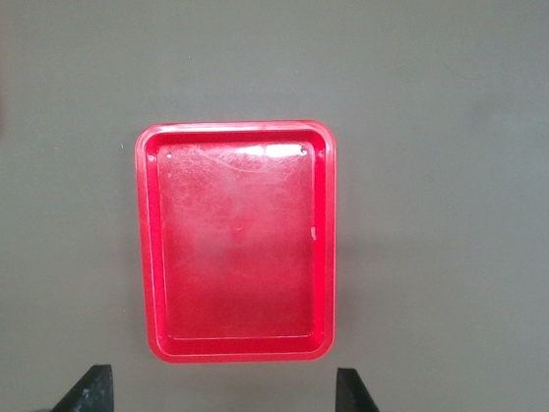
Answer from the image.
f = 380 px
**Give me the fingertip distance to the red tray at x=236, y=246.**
around 386 mm

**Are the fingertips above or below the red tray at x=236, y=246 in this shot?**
below

